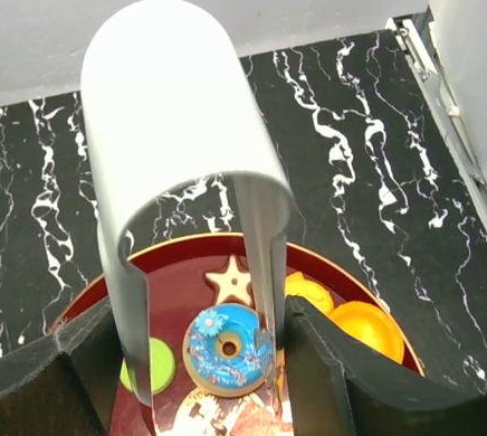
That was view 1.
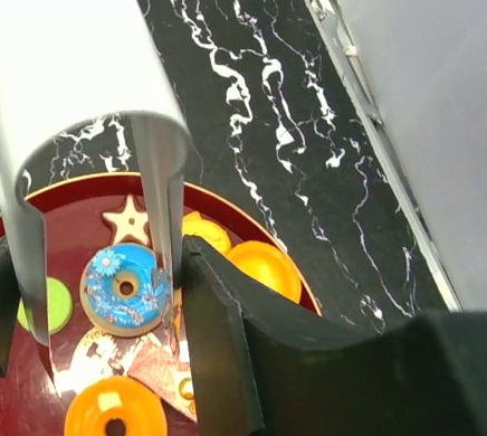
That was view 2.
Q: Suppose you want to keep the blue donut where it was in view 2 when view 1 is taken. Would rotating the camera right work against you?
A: no
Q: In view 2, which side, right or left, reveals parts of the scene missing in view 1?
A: right
